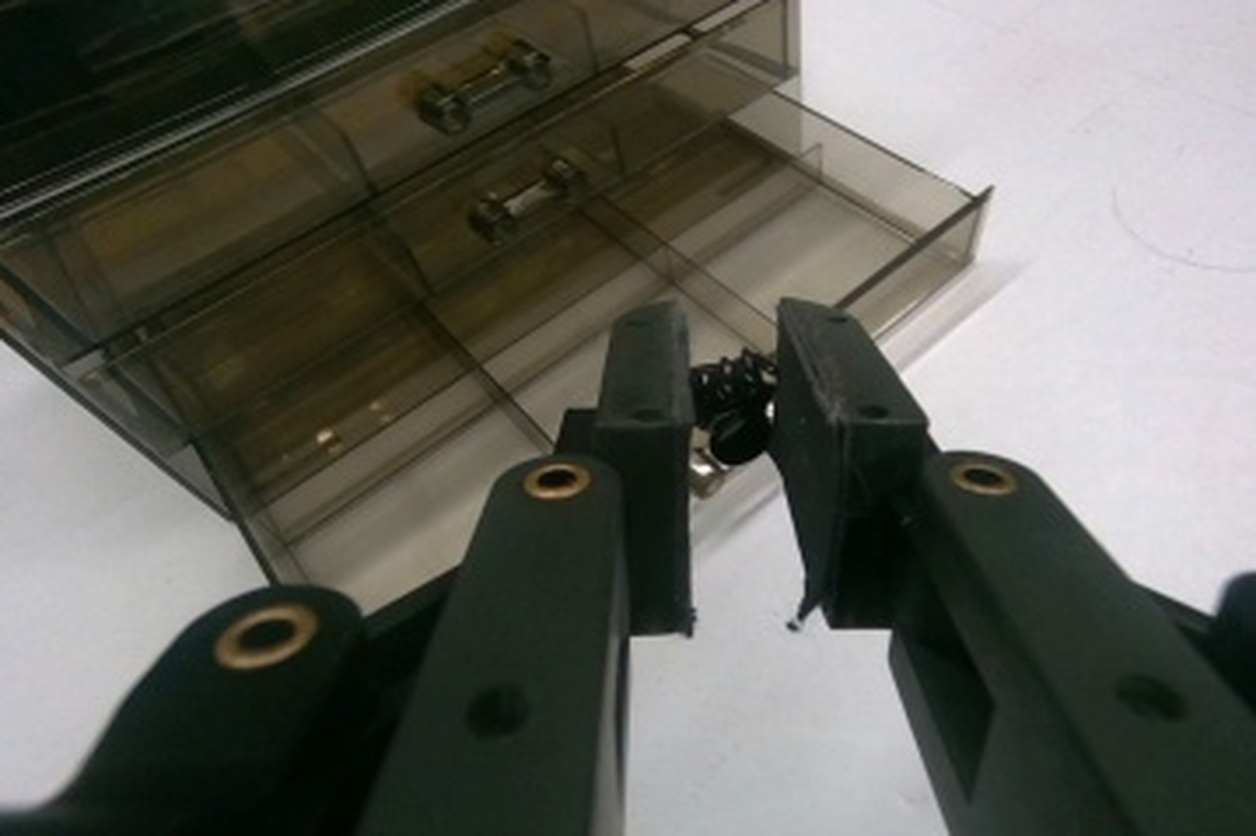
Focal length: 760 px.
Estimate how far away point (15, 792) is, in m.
0.182
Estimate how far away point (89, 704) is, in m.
0.193
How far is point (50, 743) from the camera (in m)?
0.188
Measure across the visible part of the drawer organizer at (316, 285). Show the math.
Physical span: about 22.9 cm
Edges: (108, 419), (791, 41)
Apparent span = sqrt((791 - 108)^2 + (419 - 41)^2) = 781 px
